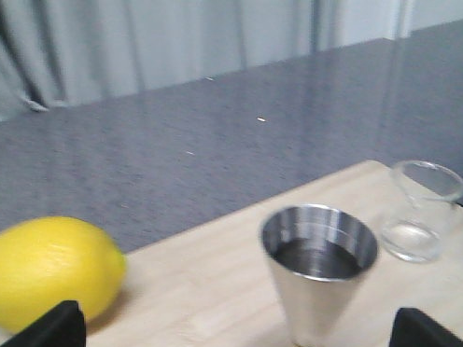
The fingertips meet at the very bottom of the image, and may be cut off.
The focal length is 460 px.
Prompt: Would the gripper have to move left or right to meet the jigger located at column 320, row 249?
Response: right

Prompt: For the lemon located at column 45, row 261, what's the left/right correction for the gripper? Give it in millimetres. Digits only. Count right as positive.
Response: -103

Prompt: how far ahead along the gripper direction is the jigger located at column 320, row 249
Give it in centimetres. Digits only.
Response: 8.8

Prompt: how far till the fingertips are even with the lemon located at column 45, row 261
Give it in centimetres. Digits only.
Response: 12.6

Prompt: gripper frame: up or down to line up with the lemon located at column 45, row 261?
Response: down

